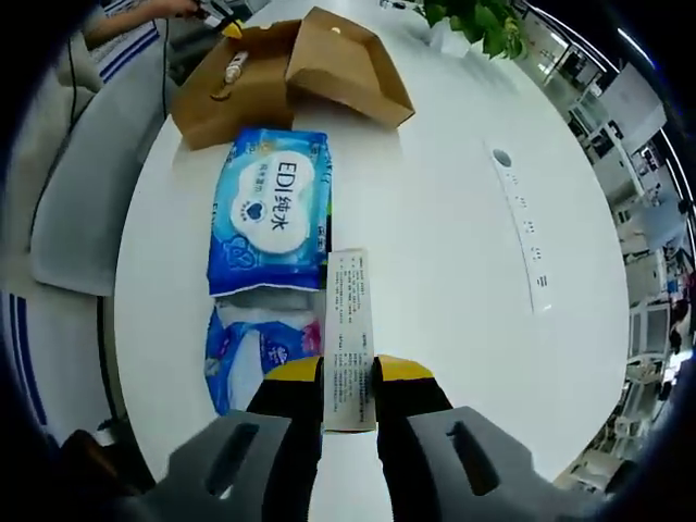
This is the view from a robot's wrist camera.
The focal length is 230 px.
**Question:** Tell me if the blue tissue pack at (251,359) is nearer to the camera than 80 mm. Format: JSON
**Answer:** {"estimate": false}

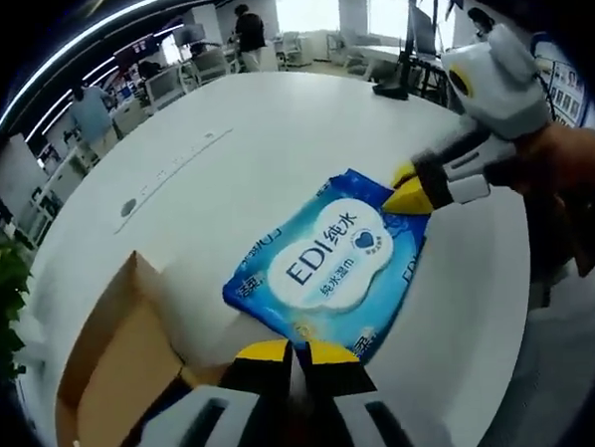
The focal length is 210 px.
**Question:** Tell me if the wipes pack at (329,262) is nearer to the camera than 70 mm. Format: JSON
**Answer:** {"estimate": false}

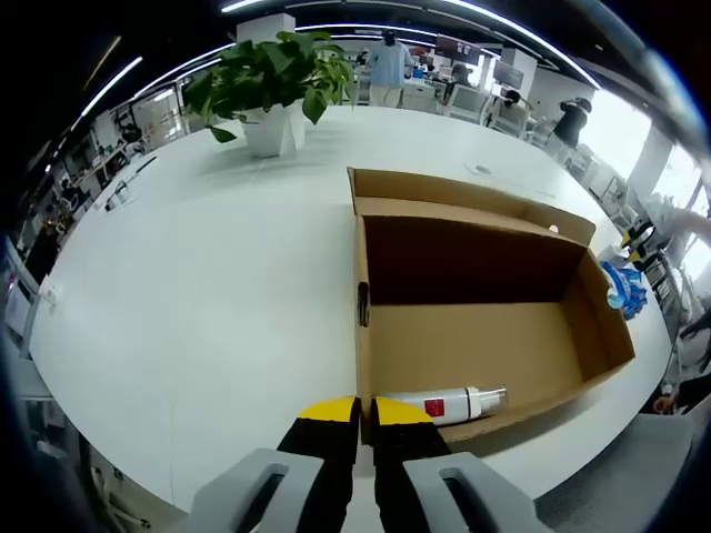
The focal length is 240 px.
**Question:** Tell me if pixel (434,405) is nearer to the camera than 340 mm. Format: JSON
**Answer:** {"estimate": true}

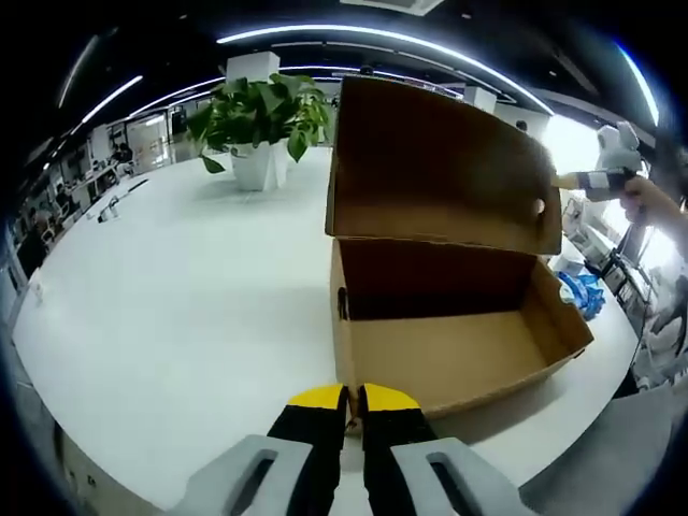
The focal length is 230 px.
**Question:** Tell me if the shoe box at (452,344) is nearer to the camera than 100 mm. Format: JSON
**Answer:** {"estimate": false}

